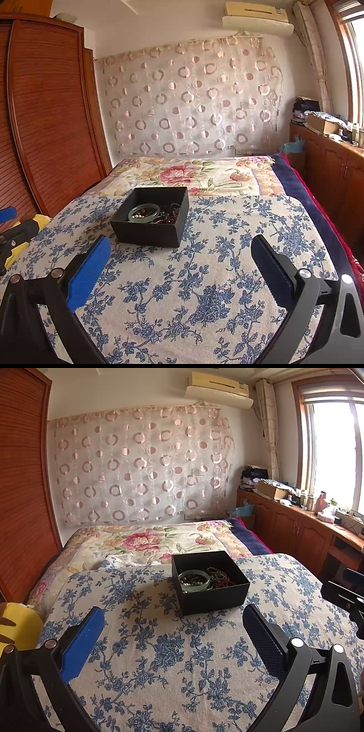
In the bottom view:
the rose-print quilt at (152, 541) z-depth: 48 in
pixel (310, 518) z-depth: 45 in
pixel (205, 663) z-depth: 8 in
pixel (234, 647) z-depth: 9 in
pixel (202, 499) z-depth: 86 in
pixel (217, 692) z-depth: 7 in
